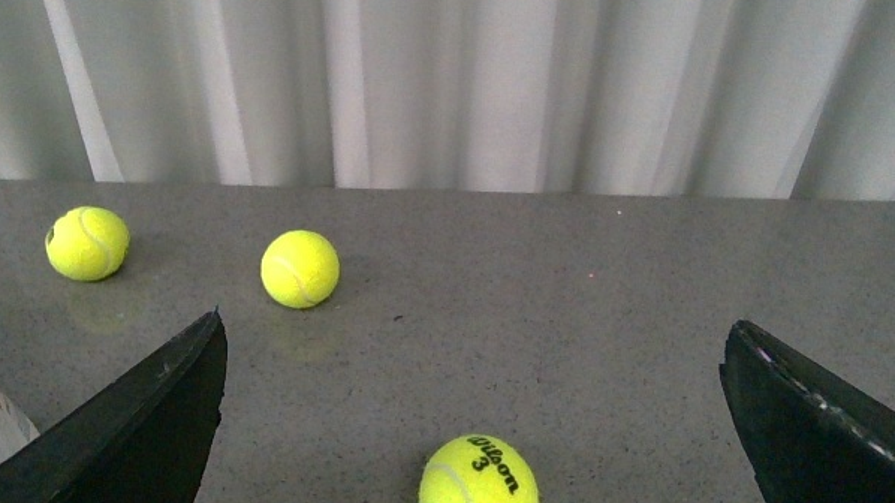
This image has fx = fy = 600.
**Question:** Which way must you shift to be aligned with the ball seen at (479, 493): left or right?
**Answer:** Right!

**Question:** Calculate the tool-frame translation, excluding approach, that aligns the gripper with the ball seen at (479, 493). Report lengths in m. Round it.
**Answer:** Move 0.03 m right and 0.23 m down.

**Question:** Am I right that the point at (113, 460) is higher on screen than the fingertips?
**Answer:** No.

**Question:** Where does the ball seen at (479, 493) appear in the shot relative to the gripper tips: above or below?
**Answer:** The ball seen at (479, 493) appears below the gripper tips in the shot.

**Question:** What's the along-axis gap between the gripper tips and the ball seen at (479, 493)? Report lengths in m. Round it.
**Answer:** The ball seen at (479, 493) is 0.12 m ahead.

